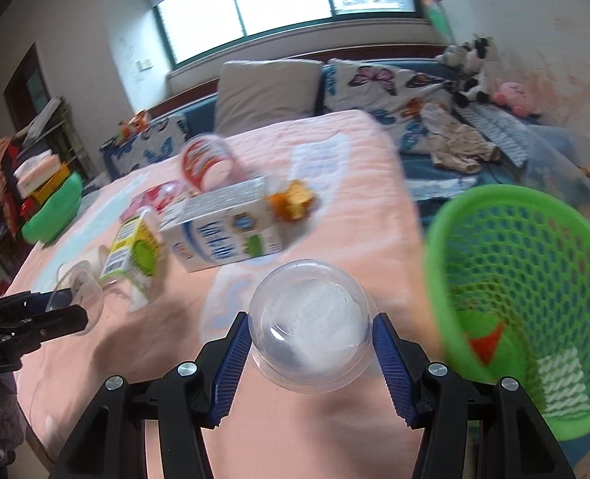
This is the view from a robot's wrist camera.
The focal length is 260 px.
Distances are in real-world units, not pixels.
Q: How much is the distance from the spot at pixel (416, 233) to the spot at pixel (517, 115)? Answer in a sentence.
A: The Euclidean distance from the spot at pixel (416, 233) to the spot at pixel (517, 115) measures 38.2 inches.
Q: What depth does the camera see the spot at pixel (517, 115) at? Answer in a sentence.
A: The camera's distance to the spot at pixel (517, 115) comes out to 25.3 inches.
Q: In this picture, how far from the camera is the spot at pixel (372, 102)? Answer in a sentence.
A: The spot at pixel (372, 102) has a depth from the camera of 38.5 inches.
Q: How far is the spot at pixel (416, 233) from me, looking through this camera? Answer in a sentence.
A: The range from the camera to the spot at pixel (416, 233) is 8.8 inches.
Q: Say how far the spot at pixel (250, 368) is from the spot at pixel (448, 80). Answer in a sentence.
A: Measured point to point, the spot at pixel (250, 368) and the spot at pixel (448, 80) are 52.6 inches apart.
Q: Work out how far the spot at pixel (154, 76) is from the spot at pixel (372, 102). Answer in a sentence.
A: Between the spot at pixel (154, 76) and the spot at pixel (372, 102), the distance is 64.6 inches.
